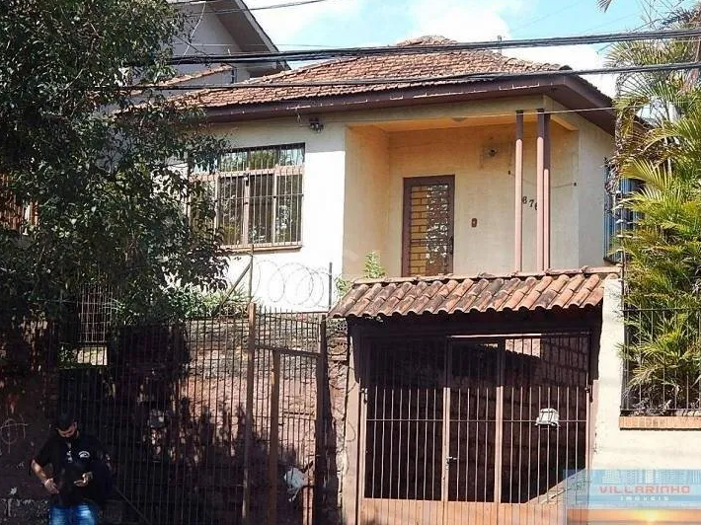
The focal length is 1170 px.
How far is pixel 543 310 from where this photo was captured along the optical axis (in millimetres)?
12088

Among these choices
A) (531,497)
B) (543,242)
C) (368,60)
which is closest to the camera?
(531,497)

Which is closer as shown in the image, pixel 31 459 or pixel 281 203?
pixel 31 459

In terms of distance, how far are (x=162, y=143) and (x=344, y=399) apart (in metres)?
3.58

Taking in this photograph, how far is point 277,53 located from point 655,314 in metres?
4.55

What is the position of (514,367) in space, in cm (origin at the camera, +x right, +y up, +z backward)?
(183, -117, -1304)

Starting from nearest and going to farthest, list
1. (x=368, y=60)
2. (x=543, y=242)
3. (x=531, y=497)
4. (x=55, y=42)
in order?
(x=55, y=42) → (x=531, y=497) → (x=543, y=242) → (x=368, y=60)

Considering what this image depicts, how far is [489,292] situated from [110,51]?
4614mm

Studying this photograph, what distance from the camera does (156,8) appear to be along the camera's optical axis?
1202 centimetres

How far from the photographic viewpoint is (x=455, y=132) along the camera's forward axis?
19.7 m

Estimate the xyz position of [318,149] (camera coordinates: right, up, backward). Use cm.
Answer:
(-52, 183, -1901)

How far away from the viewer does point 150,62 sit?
11901 millimetres

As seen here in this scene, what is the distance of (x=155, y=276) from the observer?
11933 mm

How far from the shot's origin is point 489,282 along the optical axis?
12.7m

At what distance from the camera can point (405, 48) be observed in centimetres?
1191

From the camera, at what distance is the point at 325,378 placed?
13.4 metres

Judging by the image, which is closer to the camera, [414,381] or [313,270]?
[414,381]

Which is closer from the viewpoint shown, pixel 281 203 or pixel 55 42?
pixel 55 42

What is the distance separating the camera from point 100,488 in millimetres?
10812

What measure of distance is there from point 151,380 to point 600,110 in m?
8.75

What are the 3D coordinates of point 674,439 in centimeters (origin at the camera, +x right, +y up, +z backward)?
(294, -161, -1064)

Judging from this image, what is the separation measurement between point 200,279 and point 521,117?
24.4 ft

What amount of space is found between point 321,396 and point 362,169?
22.3ft
